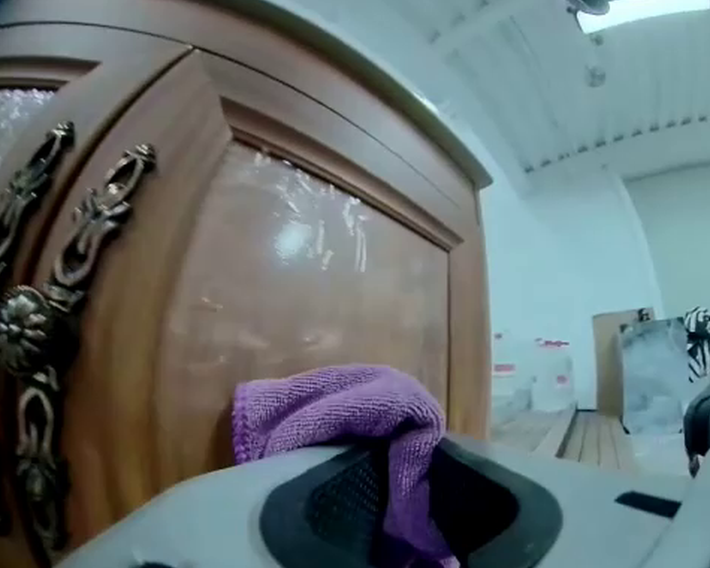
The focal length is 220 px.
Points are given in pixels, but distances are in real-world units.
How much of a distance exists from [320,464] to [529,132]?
306.0cm

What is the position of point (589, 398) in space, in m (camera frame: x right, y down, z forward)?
(2.134, 0.999, 1.224)

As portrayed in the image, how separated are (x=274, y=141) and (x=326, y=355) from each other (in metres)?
0.109

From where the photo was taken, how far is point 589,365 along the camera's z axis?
1333 mm

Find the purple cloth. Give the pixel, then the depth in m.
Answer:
(340,404), 0.080 m

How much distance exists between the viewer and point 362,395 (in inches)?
3.21

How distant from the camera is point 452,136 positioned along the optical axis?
20.6 cm

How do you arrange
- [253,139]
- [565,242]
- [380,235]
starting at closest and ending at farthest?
[253,139] → [380,235] → [565,242]

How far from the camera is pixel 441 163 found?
208 mm

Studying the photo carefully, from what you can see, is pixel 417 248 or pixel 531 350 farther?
pixel 531 350

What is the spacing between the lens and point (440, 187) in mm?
192

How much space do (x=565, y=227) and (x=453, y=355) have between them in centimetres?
289.7

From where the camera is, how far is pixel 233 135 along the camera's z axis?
0.318 feet

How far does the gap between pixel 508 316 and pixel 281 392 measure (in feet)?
9.175

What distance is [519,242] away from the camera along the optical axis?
2.317m

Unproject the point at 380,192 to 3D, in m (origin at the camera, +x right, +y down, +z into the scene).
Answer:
(0.015, -0.060, 0.144)

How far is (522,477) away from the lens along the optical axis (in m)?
0.044
